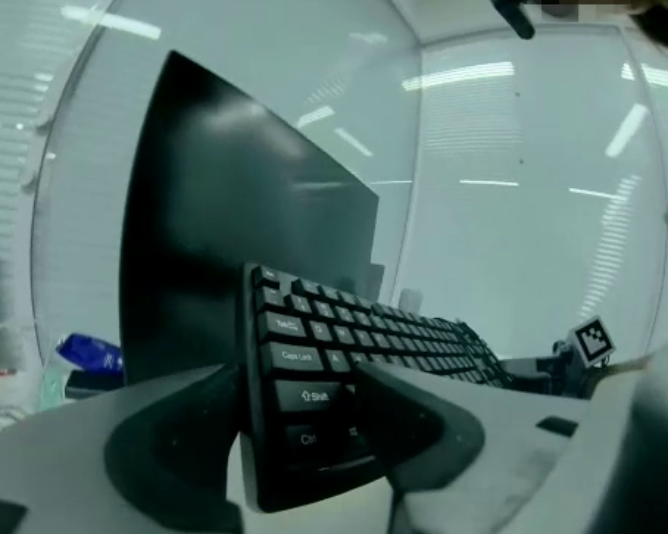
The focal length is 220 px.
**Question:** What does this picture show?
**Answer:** It shows a gripper's fingers around the near end of a black keyboard, with a dark screen behind it and pale reflective panels all around.

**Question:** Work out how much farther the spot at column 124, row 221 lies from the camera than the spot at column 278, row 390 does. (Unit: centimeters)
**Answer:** 6.4

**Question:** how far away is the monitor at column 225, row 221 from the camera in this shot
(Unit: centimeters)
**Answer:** 23.6

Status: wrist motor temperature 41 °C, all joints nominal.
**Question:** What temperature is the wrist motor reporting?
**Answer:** 41 °C

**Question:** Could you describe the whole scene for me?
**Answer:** A gripper with dark-tipped fingers reaches toward a black keyboard that is tilted up in front of a large dark screen. Pale, glossy panels surround the area and reflect strips of ceiling light. A blue item sits off to the left, and a small black-and-white square marker is visible on the right.

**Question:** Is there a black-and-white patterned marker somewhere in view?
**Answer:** Yes, on the right.

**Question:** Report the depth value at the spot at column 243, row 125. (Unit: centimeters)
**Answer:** 22.8

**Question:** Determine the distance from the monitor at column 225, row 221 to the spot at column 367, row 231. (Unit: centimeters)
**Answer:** 45.1

